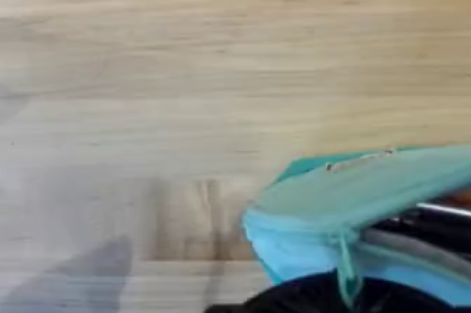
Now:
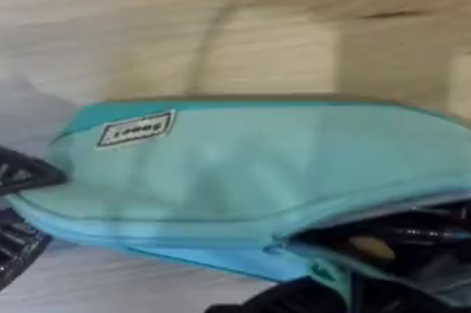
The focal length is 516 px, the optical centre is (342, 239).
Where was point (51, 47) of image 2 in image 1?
[283, 91]
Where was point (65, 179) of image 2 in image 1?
moved
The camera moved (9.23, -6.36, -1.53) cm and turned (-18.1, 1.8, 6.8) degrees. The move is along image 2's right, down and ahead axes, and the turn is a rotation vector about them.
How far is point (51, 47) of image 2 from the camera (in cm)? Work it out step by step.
In image 1: (283, 91)
Lens distortion: small
Without the rotation = (283, 91) rotated by (18.1, -1.8, -6.8) degrees = (225, -100)
Disparity in x = 225 - 51 = 174 px
Pixels from centre = 225 - 342 = -117 px
Depth = (focal length * move right - pixels from centre * move ahead) / disparity = (516 * 9.23 - (-117) * (-1.53)) / 174 = (4762.68 - 179.01) / 174 = 4583.67 / 174 = 26.3 cm
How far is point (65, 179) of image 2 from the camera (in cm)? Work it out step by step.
In image 1: it moved, so can't triangulate
Depth by eye: about 22.6 cm
